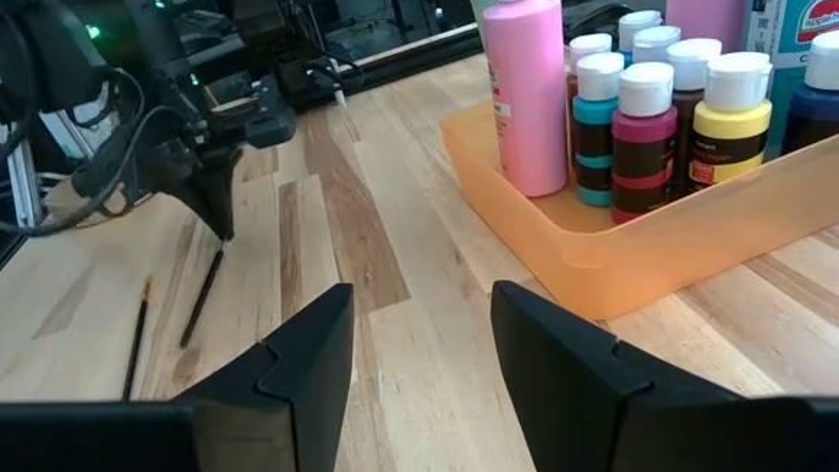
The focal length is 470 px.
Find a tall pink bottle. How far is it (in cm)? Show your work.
Pixel: (523, 22)
Endpoints: (491, 78), (563, 75)
Apparent size = sqrt((563 - 491)^2 + (78 - 75)^2) = 72 px
True size: about 4.7 cm
Depth = focal length * true size / apparent size = 470 * 4.7 / 72 = 30.7 cm
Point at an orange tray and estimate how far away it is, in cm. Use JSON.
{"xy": [605, 266], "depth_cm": 22.2}
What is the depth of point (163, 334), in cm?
33.8
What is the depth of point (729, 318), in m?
0.232
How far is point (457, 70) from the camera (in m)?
0.658
